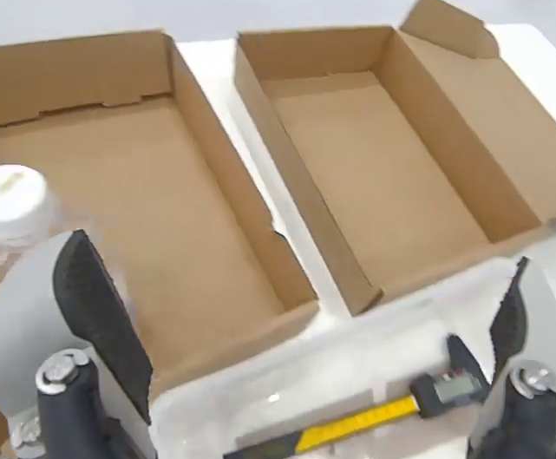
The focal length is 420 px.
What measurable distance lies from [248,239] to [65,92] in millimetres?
223

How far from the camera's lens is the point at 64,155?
0.406m

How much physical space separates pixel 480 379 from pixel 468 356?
2.3 cm

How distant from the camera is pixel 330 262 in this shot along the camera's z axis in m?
0.384

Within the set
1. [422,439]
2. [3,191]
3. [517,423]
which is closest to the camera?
[517,423]

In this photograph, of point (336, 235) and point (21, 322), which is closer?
point (21, 322)

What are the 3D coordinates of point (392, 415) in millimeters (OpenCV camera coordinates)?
(92, 150, 321)

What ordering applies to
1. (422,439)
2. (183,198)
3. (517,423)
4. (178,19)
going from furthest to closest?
(178,19)
(183,198)
(422,439)
(517,423)

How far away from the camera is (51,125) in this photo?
1.377ft

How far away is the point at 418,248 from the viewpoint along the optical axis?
42.8 cm

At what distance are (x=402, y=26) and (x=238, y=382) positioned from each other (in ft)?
1.520

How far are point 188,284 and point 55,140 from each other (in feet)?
0.630

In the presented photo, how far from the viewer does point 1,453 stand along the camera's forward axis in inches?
8.83

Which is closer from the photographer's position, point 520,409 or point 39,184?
point 520,409

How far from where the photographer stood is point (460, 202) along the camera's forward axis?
47.3cm

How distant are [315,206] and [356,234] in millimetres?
68

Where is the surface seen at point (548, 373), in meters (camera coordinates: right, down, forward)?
(0.057, 0.030, 0.080)

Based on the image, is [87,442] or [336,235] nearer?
[87,442]

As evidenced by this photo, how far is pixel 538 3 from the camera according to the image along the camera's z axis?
9.236ft

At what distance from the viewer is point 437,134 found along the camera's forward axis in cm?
49.0

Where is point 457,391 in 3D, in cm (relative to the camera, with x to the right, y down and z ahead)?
(15.3, 13.9, 33.4)

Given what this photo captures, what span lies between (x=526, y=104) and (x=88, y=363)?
69.8 centimetres

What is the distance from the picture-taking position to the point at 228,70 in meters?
0.516
